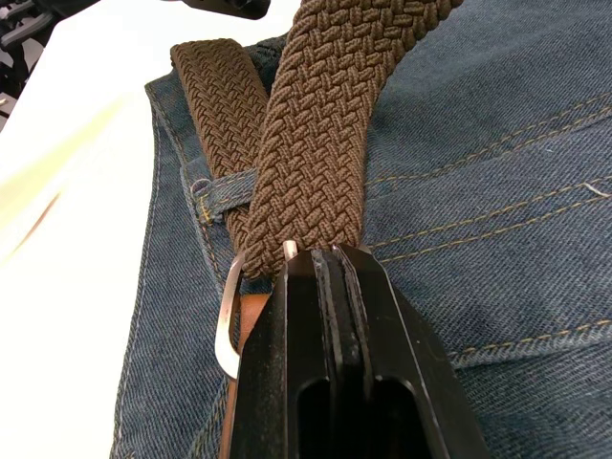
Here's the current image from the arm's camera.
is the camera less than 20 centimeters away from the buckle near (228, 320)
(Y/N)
Y.

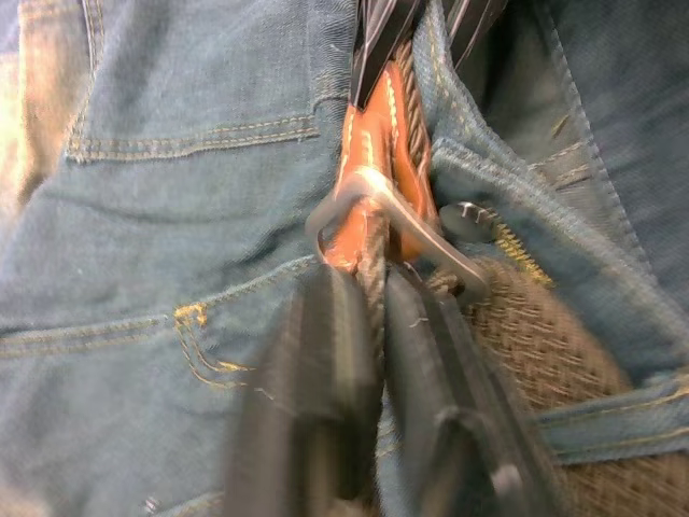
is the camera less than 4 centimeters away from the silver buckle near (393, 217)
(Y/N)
N.

